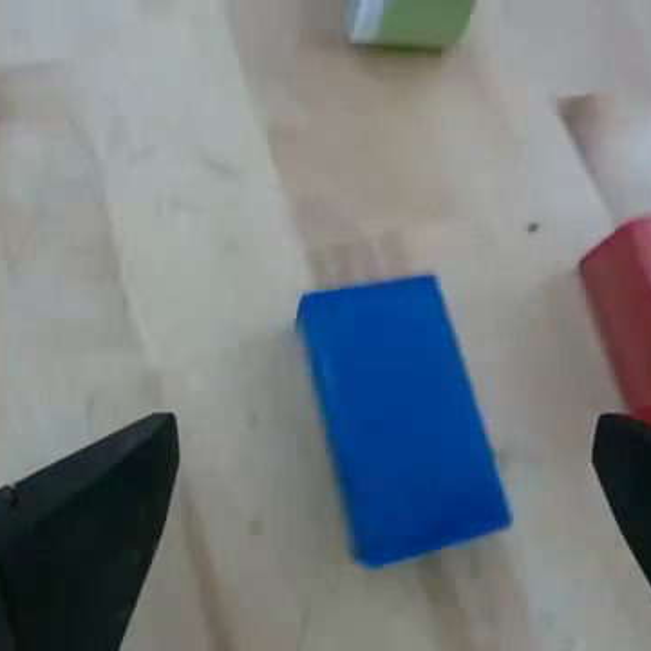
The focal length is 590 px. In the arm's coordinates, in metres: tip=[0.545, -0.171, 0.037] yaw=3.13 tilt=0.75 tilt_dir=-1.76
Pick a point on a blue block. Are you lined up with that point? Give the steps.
Blue block: pixel (424, 498)
Spot straight below the gripper: (378, 438)
Offset right in the image ≈ 0.009 m
Offset up in the image ≈ -0.011 m
Image right, in the arm's axes = (cos(yaw), sin(yaw)) = (cos(3.13), sin(3.13)) = (-1.000, 0.012)
Image up, in the arm's axes = (-sin(yaw), cos(yaw)) = (-0.012, -1.000)
Move = offset right × image right + offset up × image up = 0.009 × (-1.000, 0.012) + (-0.011) × (-0.012, -1.000) = (-0.009, 0.011) m
Goal = tip + move = (0.545, -0.171) + (-0.009, 0.011) = (0.536, -0.160) m
Length of the move = √((-0.009)² + 0.011²) = 0.014 m
Lined up (within 0.02 m)? 0.014 < 0.02, so yes
